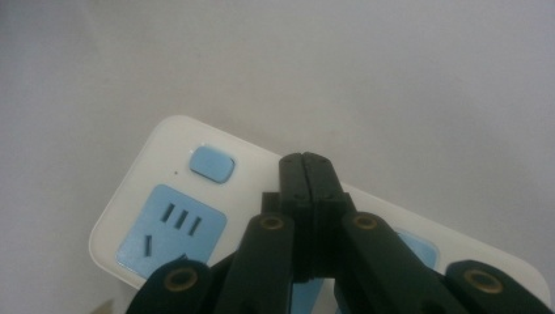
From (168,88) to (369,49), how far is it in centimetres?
12.1

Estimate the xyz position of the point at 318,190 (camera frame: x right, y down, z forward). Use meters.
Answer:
(0.012, 0.010, 0.081)

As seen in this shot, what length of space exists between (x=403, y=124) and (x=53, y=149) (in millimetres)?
193

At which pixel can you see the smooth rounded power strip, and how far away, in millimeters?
(164, 196), 116 millimeters

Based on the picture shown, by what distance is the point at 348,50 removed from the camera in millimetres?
169

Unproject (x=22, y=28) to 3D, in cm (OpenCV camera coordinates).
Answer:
(-16.3, -8.3, 18.2)

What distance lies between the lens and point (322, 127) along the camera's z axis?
0.155m

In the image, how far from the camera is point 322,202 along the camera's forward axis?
0.077m

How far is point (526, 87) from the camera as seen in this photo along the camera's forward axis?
0.157m

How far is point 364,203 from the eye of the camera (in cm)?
11.2

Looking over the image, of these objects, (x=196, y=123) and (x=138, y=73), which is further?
(x=138, y=73)

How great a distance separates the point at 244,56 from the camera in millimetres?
170

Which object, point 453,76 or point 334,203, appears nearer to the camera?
point 334,203

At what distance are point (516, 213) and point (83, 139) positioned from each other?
0.229 metres

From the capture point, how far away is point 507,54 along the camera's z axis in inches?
6.44

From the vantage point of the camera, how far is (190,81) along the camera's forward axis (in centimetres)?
16.7

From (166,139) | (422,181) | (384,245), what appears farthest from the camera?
(422,181)

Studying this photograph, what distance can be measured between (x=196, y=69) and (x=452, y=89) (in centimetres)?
14.7
